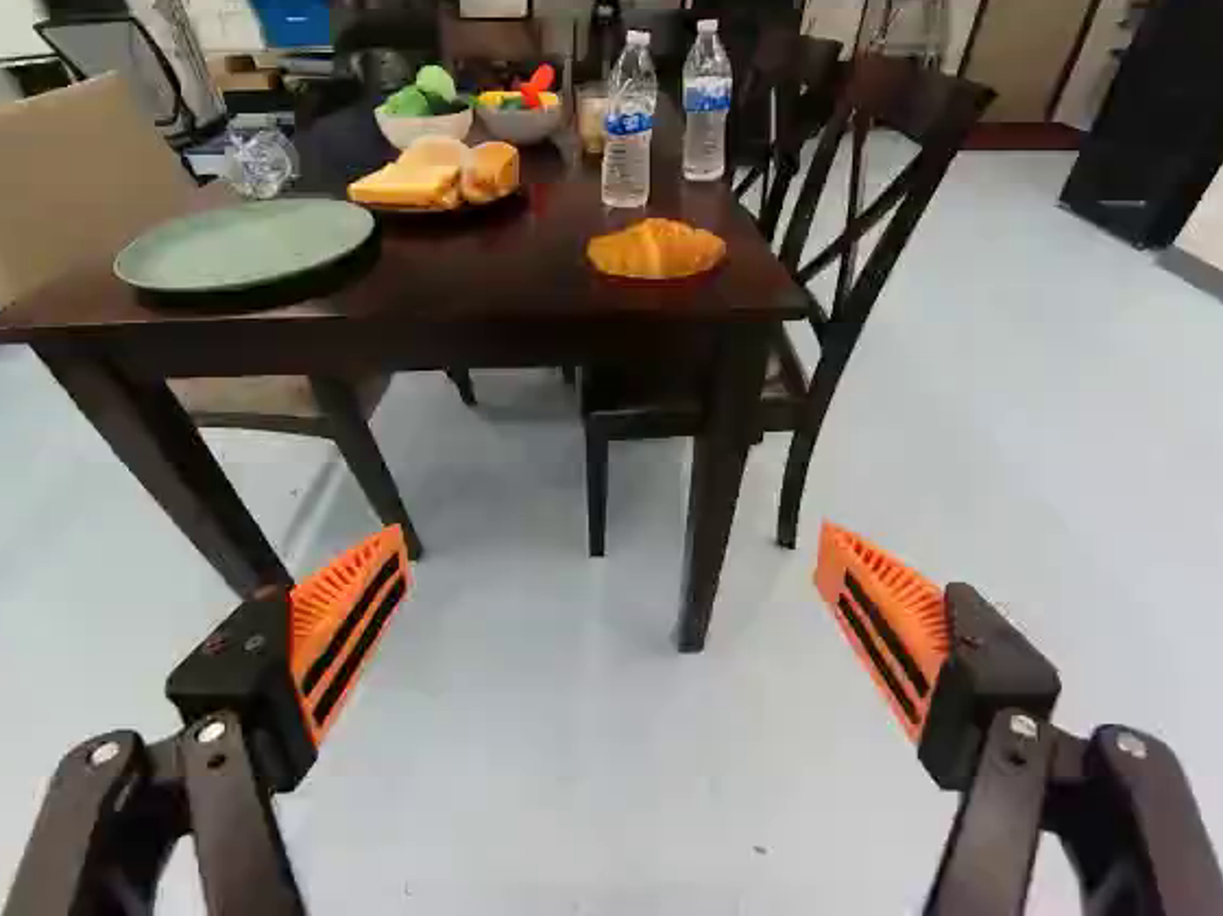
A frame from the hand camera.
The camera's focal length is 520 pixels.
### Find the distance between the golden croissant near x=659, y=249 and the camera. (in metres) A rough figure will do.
0.51 m

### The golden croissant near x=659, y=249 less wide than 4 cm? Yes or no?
No

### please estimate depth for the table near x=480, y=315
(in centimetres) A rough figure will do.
49 cm

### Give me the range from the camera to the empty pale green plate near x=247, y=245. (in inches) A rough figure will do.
23 in

